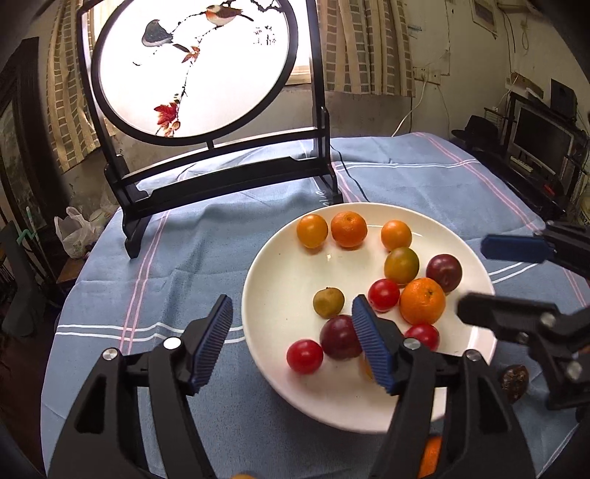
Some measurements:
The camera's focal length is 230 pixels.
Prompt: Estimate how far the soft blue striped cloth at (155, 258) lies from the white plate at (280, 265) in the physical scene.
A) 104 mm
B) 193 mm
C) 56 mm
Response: B

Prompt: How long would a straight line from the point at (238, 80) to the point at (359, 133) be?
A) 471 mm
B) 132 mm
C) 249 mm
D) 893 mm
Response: D

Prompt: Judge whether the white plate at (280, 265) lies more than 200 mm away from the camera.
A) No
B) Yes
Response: B

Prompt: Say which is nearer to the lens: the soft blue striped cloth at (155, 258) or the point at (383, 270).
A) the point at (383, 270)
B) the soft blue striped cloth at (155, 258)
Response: A

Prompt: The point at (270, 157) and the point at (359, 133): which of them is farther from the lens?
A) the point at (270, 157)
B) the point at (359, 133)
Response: B

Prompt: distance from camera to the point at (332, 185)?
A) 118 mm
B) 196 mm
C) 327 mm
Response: C

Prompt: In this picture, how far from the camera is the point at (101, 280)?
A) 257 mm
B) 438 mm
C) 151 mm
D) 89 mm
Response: A

